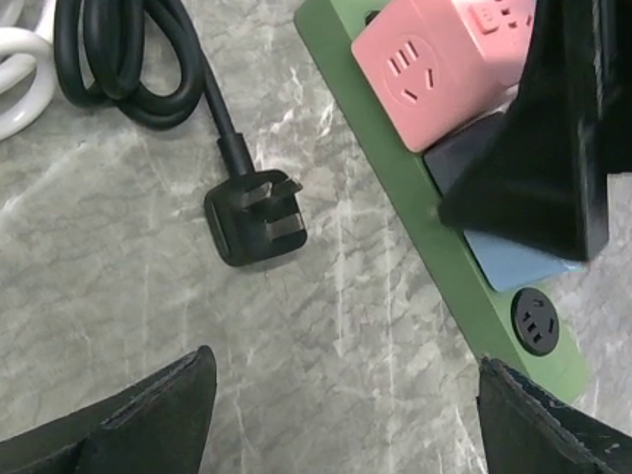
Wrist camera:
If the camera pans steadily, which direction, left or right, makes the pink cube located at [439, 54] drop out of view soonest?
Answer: Left.
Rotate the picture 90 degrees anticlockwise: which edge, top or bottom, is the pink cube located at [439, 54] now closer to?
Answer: Top.
